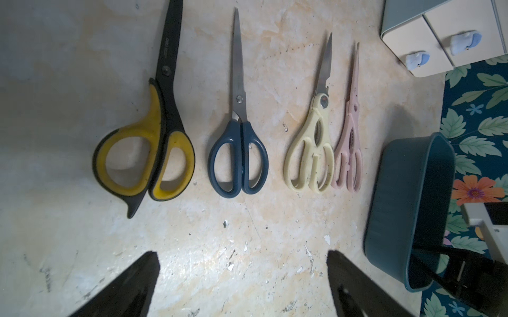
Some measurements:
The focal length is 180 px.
Is the scissors at 161,127 on the left or right of the gripper as seen in the photo?
(1) right (2) left
2
what's the forward distance to the scissors at 161,127 from the fingertips along the gripper's pointing direction
(1) 7.0 cm (2) 10.3 cm
1
As viewed from the wrist camera, by how much is the scissors at 161,127 above or below the gripper's line?
(1) 4.7 cm up (2) 4.7 cm down
1
